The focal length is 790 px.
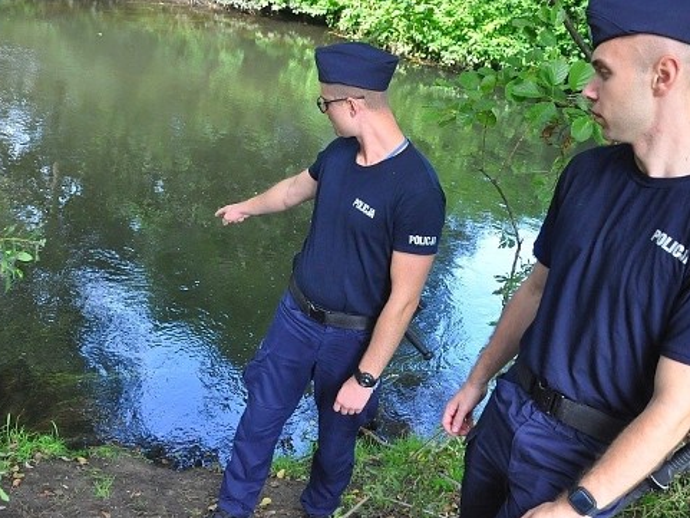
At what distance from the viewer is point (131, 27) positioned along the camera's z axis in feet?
60.7

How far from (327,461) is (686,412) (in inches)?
72.9

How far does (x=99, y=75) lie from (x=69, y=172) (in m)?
5.33

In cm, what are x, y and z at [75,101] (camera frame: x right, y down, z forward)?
(-409, -240, 1182)

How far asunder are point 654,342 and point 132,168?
329 inches

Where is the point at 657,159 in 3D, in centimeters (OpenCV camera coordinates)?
(72, -23, 188)

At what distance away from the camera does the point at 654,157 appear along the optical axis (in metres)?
1.88

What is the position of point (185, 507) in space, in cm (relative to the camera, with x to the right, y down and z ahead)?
(-77, 121, 381)

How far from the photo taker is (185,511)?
377 cm

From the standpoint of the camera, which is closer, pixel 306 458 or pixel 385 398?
pixel 306 458

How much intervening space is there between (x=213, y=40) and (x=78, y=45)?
3.64 meters

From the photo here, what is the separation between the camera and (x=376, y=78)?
2.94 meters

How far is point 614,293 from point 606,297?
0.08 feet

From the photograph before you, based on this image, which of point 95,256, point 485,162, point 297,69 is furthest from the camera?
point 297,69

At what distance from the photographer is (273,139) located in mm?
11460

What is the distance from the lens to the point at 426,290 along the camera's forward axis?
7511 mm

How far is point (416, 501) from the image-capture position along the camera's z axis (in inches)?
143

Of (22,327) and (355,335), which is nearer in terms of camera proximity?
(355,335)

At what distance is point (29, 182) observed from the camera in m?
8.47

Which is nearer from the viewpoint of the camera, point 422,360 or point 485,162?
point 422,360

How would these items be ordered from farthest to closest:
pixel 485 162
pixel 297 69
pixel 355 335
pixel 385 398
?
1. pixel 297 69
2. pixel 485 162
3. pixel 385 398
4. pixel 355 335

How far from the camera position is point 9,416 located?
4.82 metres

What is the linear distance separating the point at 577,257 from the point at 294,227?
21.5ft
